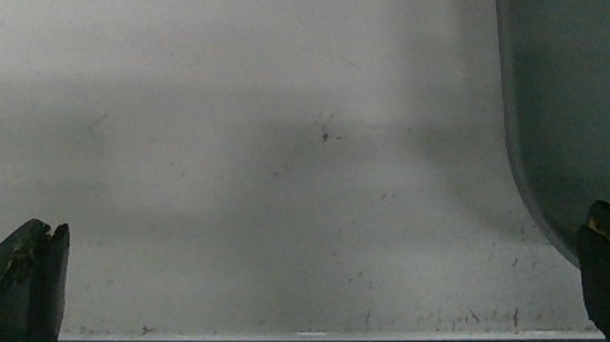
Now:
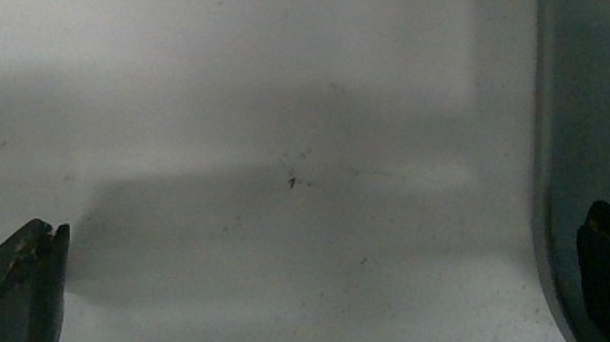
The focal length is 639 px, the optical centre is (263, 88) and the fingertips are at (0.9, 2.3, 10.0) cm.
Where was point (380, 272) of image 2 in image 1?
[397, 204]
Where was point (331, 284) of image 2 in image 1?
[361, 214]
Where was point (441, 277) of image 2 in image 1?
[445, 207]
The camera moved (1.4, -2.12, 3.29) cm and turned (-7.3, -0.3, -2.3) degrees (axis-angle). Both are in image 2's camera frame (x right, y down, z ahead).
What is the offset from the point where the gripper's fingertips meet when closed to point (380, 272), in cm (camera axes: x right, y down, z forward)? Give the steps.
In image 1: (397, 204)
Lens distortion: small
Without the rotation = (397, 204) rotated by (7.3, 0.3, 2.3) degrees = (395, 127)
Parallax in y = 127 - 272 = -145 px
Pixels from centre = 127 - 88 = 39 px
Depth = (focal length × move down - pixels from centre × move ahead) / parallax = (639 × (-2.12) - 39 × 3.29) / (-145) = (-1354.68 - 128.31) / (-145) = -1482.99 / (-145) = 10.2 cm
Right of the camera = (x - centre x) × depth / focal length = (380 - 263) × 10.2 / 639 = 1.9 cm
Down from the camera = (y - centre y) × depth / focal length = (272 - 88) × 10.2 / 639 = 2.9 cm
From the fingertips = (right, down, depth) - fingertips = (1.9, 2.9, 10.2) - (0.9, 2.3, 10.0) = (1.0, 0.6, 0.2) cm
Between the fingers? yes
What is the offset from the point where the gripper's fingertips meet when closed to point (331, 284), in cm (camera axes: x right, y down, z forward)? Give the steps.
In image 1: (361, 214)
Lens distortion: small
Without the rotation = (361, 214) rotated by (7.3, 0.3, 2.3) degrees = (359, 135)
Parallax in y = 135 - 284 = -149 px
Pixels from centre = 135 - 88 = 47 px
Depth = (focal length × move down - pixels from centre × move ahead) / parallax = (639 × (-2.12) - 47 × 3.29) / (-149) = (-1354.68 - 154.63) / (-149) = -1509.31 / (-149) = 10.1 cm
Right of the camera = (x - centre x) × depth / focal length = (331 - 263) × 10.1 / 639 = 1.1 cm
Down from the camera = (y - centre y) × depth / focal length = (284 - 88) × 10.1 / 639 = 3.1 cm
From the fingertips = (right, down, depth) - fingertips = (1.1, 3.1, 10.1) - (0.9, 2.3, 10.0) = (0.2, 0.8, 0.1) cm
Between the fingers? yes
